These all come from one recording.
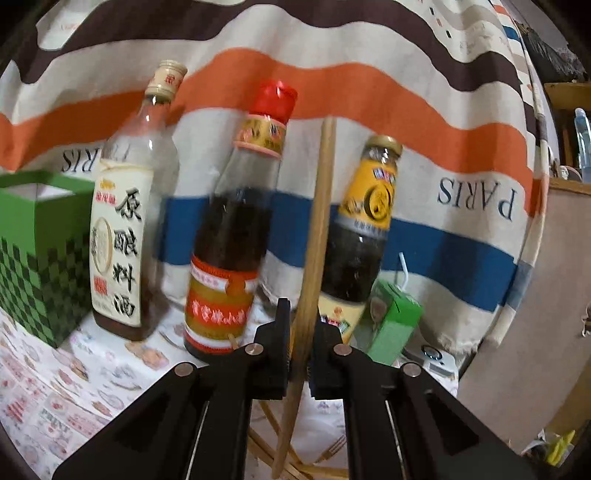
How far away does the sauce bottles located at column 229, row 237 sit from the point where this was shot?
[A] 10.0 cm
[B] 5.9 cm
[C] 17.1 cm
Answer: [C] 17.1 cm
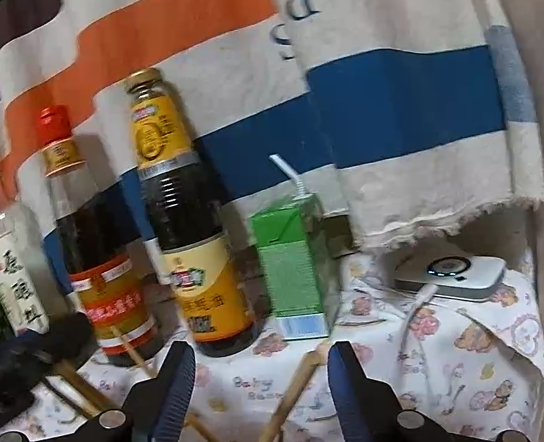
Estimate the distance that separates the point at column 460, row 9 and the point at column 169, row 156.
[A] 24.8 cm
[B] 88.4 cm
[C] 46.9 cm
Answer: [A] 24.8 cm
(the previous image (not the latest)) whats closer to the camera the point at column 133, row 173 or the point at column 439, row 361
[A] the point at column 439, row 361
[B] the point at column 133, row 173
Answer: [B] the point at column 133, row 173
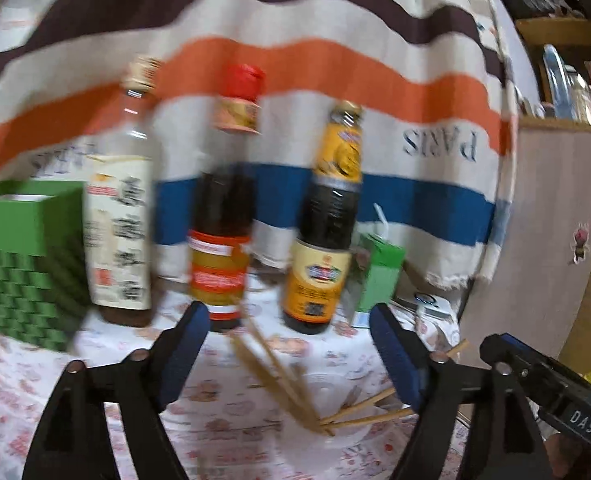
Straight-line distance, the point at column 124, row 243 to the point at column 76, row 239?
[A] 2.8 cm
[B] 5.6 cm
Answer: [B] 5.6 cm
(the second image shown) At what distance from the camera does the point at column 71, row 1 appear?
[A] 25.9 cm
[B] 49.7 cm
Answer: [A] 25.9 cm
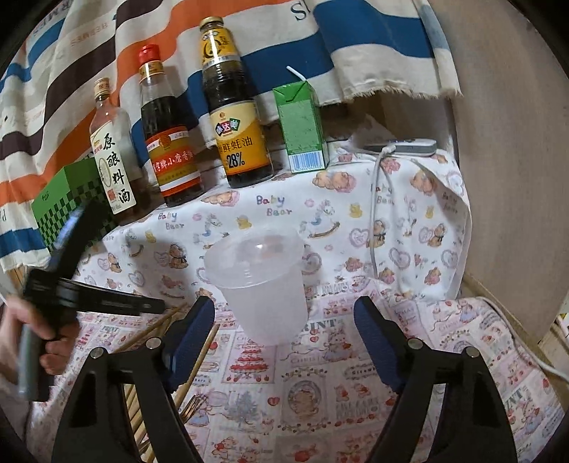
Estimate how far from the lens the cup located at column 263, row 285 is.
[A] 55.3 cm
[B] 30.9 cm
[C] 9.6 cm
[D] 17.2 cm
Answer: [D] 17.2 cm
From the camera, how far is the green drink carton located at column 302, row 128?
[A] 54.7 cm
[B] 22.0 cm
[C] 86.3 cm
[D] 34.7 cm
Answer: [B] 22.0 cm
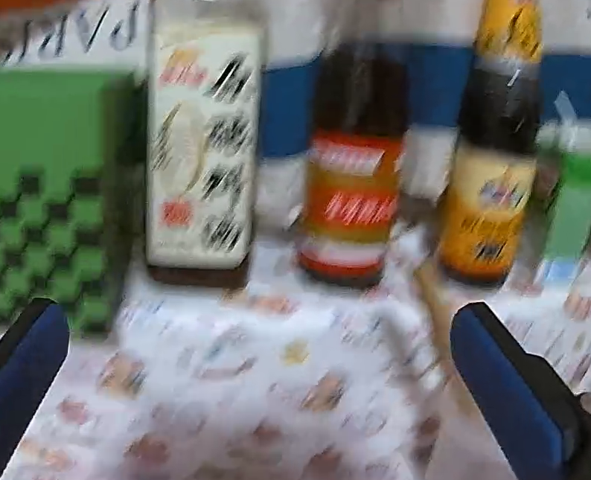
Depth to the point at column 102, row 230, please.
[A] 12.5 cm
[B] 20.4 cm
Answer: [B] 20.4 cm
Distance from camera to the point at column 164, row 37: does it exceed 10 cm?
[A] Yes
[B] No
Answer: [A] Yes
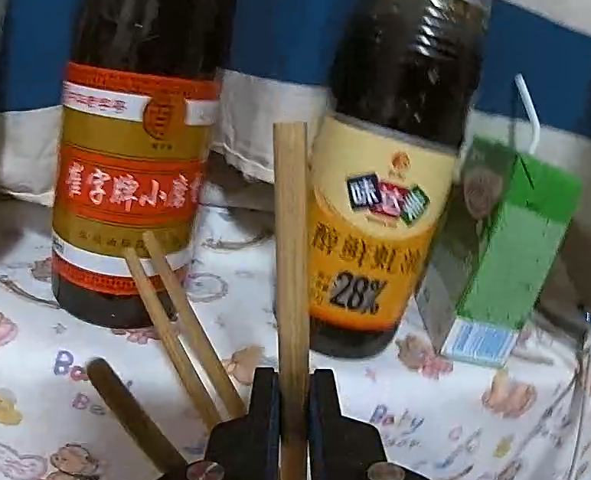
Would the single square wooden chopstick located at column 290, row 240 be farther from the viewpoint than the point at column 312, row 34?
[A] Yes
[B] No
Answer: [B] No
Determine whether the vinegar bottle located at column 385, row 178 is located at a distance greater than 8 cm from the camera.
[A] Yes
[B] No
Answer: [A] Yes
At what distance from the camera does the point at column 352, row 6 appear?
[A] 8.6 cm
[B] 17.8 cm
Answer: [B] 17.8 cm
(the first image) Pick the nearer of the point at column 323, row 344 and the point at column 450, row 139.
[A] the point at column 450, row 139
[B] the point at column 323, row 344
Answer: [B] the point at column 323, row 344
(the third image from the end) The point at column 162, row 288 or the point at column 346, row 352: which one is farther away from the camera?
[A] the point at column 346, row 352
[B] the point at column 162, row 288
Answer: [B] the point at column 162, row 288
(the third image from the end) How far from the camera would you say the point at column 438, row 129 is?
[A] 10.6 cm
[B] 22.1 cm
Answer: [B] 22.1 cm
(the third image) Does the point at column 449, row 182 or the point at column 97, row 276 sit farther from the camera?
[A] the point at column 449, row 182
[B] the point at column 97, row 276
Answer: [A] the point at column 449, row 182
